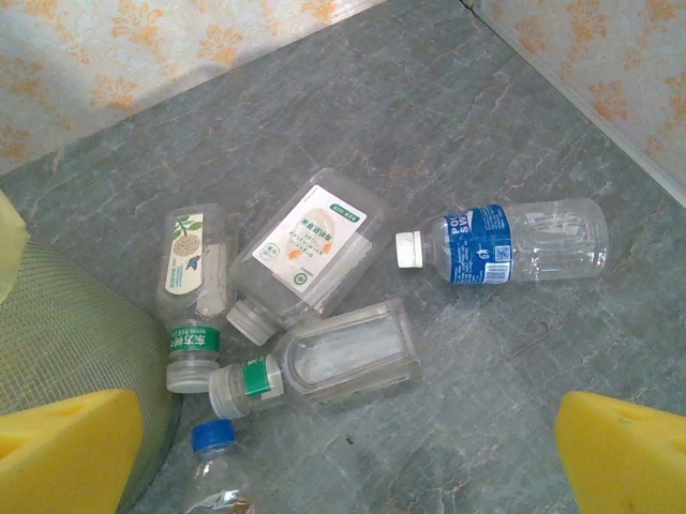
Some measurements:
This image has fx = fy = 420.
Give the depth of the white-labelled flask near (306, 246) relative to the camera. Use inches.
14.0 inches

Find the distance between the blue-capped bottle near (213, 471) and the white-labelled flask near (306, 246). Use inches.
7.2 inches

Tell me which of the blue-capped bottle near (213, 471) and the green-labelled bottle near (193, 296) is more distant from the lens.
the green-labelled bottle

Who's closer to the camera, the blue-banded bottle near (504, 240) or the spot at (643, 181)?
the blue-banded bottle near (504, 240)

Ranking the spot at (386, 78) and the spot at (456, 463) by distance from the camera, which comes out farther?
the spot at (386, 78)

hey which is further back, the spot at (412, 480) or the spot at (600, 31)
the spot at (600, 31)

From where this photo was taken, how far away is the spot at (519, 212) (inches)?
13.2 inches

